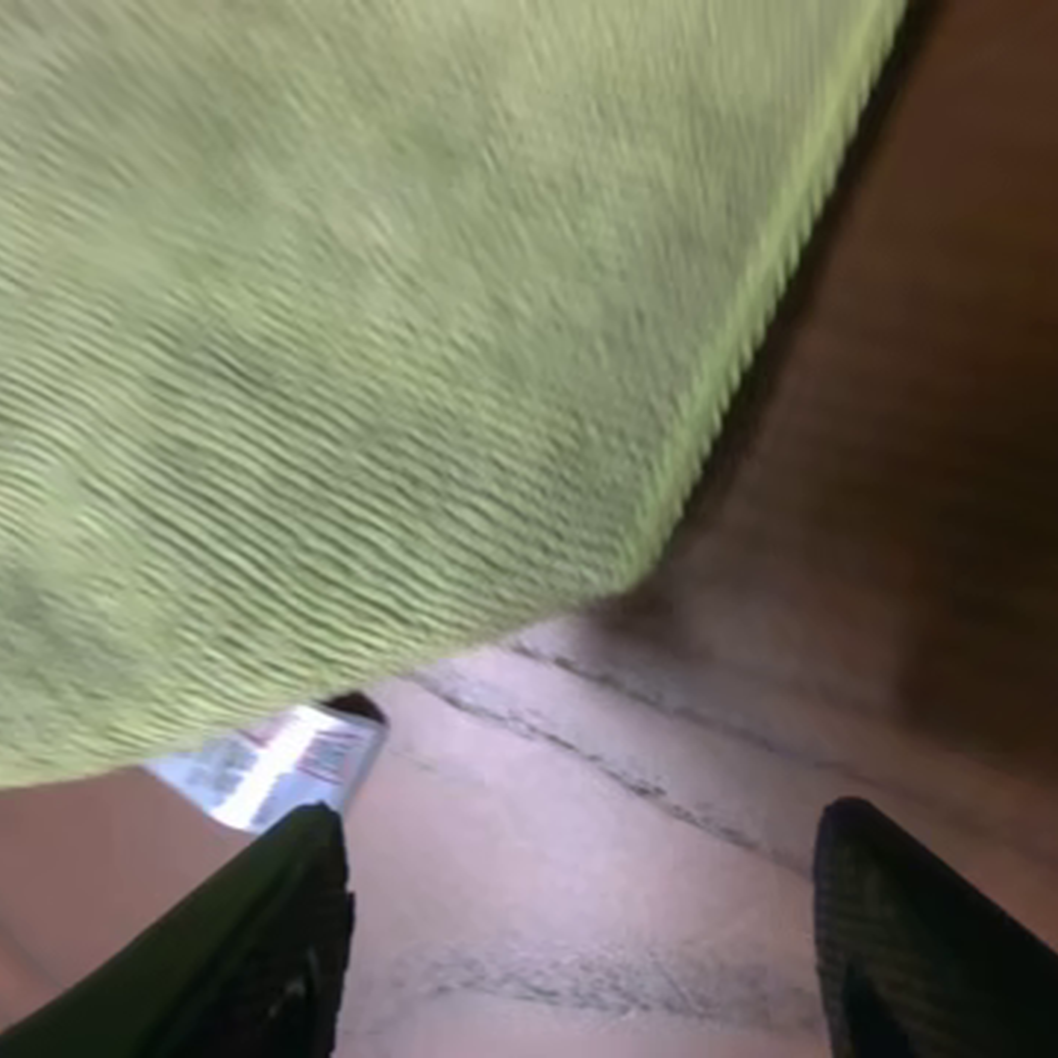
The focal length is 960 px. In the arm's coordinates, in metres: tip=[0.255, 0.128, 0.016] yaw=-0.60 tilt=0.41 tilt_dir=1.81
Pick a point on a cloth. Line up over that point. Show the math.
Cloth: pixel (204, 318)
Going straight down, the gripper lands at: (641, 760)
Error right in the picture: about -0.061 m
Error up in the picture: about 0.056 m
Picture right, in the arm's axes = (cos(yaw), sin(yaw)) = (cos(-0.60), sin(-0.60)) = (0.825, -0.565)
Picture up, in the arm's axes = (-sin(yaw), cos(yaw)) = (0.565, 0.825)
Move = error right * picture right + error up * picture up = -0.061 * (0.825, -0.565) + 0.056 * (0.565, 0.825) = (-0.019, 0.081) m
Goal = tip + move = (0.255, 0.128) + (-0.019, 0.081) = (0.236, 0.209) m
Distance to move = sqrt((-0.019)^2 + 0.081^2) = 0.083 m
Lined up before the move (within 0.02 m)? 0.083 >= 0.02, so no
